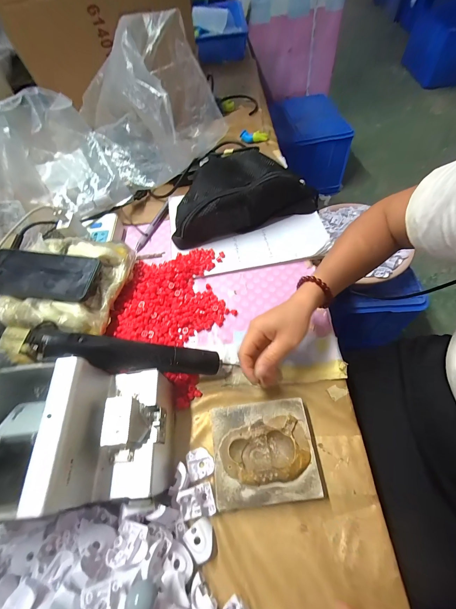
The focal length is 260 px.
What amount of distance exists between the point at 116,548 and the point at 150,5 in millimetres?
997

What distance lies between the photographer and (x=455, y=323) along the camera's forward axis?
1.205 meters

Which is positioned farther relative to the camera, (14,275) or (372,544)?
(14,275)

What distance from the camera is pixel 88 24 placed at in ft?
2.012

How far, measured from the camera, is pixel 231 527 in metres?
0.281

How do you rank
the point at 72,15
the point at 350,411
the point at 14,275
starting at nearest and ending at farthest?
the point at 350,411 < the point at 14,275 < the point at 72,15

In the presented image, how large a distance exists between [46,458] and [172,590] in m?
0.171

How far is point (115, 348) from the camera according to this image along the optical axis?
30.5 centimetres

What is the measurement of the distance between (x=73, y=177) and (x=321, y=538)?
2.501 feet

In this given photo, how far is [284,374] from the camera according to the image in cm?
35.9

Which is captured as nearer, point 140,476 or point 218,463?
point 140,476

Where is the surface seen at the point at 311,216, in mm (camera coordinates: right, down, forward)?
(166, -175, 516)

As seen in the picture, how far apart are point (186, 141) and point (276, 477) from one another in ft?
2.469

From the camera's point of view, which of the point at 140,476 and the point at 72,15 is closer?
the point at 140,476

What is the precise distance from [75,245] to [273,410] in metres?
0.399

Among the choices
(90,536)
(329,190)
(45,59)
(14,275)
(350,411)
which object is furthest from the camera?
(329,190)

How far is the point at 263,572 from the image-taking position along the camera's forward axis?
0.863 feet

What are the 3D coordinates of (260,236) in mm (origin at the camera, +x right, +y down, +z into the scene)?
(64, -129, 494)

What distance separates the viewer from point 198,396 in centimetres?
35.6

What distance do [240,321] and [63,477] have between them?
274mm

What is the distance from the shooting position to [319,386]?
0.347 m

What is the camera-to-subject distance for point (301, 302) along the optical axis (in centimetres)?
31.1

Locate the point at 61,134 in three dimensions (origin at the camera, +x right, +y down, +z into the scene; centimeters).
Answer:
(-35.7, -36.3, 57.1)
